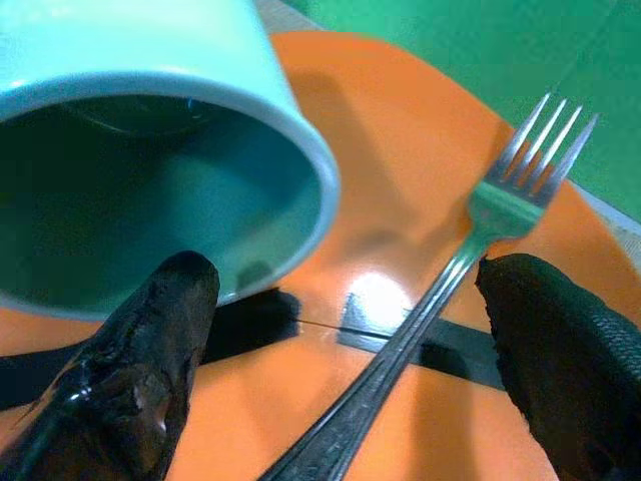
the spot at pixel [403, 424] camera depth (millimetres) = 115
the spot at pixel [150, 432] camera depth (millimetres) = 64
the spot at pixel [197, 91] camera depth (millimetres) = 70
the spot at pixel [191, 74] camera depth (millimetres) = 68
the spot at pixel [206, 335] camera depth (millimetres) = 77
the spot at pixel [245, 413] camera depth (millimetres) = 110
